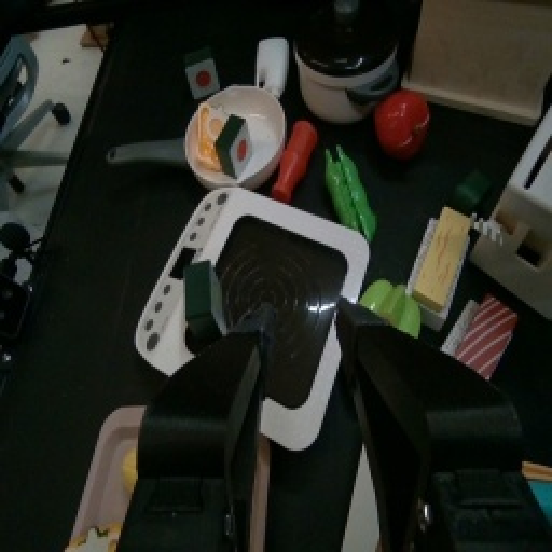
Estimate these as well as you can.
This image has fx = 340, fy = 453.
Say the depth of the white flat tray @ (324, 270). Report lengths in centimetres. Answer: Around 31 cm.
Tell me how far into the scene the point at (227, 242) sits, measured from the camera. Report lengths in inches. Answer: I'd say 13 in.
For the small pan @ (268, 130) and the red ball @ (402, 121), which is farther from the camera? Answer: the small pan
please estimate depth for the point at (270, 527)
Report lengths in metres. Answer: Depth: 0.26 m.
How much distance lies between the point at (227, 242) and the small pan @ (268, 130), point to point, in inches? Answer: I'd say 6 in.
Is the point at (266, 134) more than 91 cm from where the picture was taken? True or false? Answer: False
